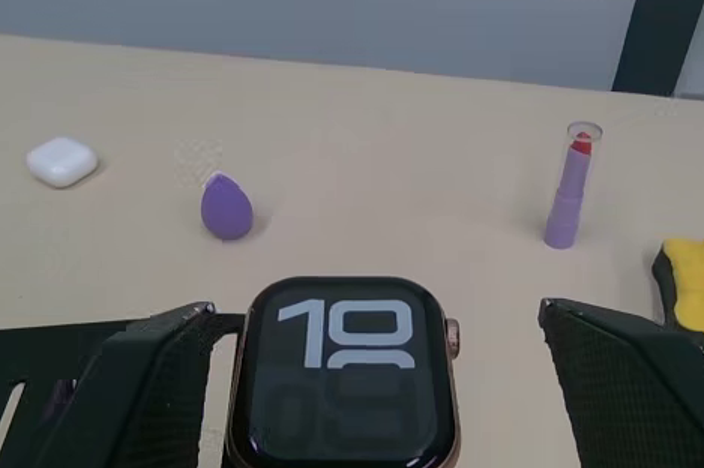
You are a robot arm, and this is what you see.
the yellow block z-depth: 12.6 inches
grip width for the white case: 2.0 inches
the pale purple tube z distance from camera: 13.9 inches
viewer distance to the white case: 18.8 inches
